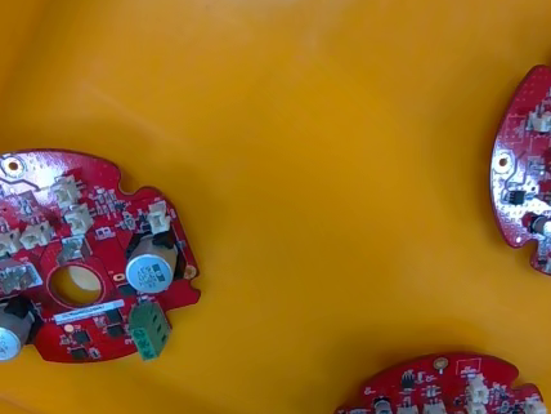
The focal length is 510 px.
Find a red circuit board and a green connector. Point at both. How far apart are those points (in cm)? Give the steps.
Red circuit board: pixel (26, 187), depth: about 16.9 cm
Green connector: pixel (148, 328), depth: about 18.6 cm
Difference across the image: about 6.3 cm
Depth difference = 18.6 - 16.9 = 1.7 cm
Straight-line distance = sqrt(difference across the image^2 + depth difference^2) = sqrt(6.3^2 + 1.7^2) = 6.5 cm
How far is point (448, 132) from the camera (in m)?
0.186
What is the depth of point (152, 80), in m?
0.175
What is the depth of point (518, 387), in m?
0.210
